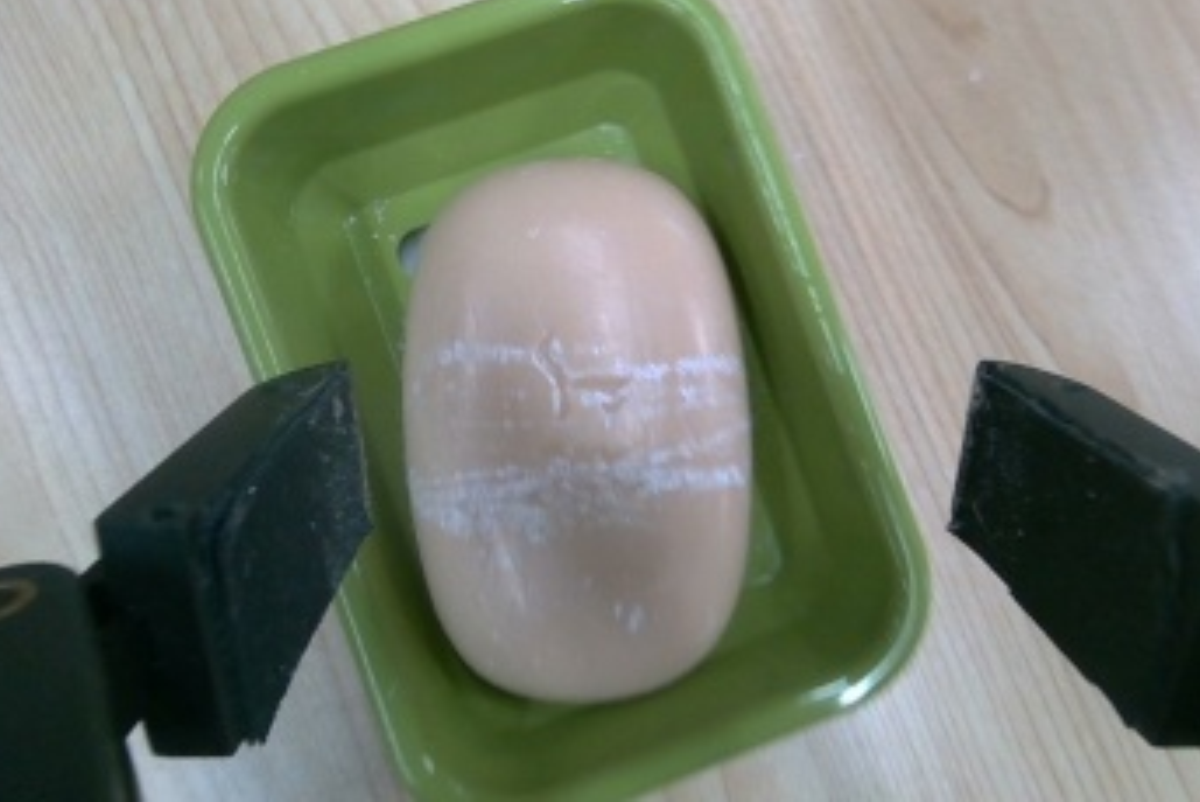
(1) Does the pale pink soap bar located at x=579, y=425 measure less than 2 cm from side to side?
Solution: nope
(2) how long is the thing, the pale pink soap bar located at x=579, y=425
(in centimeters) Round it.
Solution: I'd put the pale pink soap bar located at x=579, y=425 at 8 cm.
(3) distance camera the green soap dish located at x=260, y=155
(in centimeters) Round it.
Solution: It's 12 cm away.
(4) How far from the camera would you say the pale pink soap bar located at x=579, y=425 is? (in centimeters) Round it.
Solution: Its depth is about 11 cm.
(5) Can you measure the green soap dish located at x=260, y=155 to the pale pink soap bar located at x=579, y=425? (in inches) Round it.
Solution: The distance is about 3 in.
